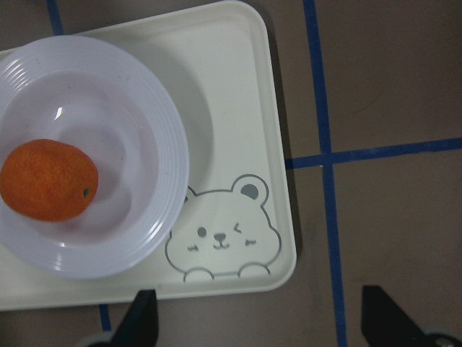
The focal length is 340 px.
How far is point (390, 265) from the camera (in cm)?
30.9
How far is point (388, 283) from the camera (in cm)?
31.1
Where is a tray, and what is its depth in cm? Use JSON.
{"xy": [229, 243], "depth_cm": 32.5}
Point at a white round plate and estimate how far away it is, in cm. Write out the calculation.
Pixel: (76, 90)
Opposite edges: (94, 39), (94, 277)
Apparent size = 277 - 39 = 238 px
True size ≈ 22.0 cm
Depth = focal length × true size / apparent size = 340 × 22.0 / 238 = 31.4 cm
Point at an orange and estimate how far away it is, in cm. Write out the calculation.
Pixel: (48, 177)
Opposite edges: (37, 218), (60, 141)
Apparent size = √((60 - 37)² + (218 - 141)²) = 80 px
True size ≈ 6.6 cm
Depth = focal length × true size / apparent size = 340 × 6.6 / 80 = 28.1 cm
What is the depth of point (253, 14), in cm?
29.2
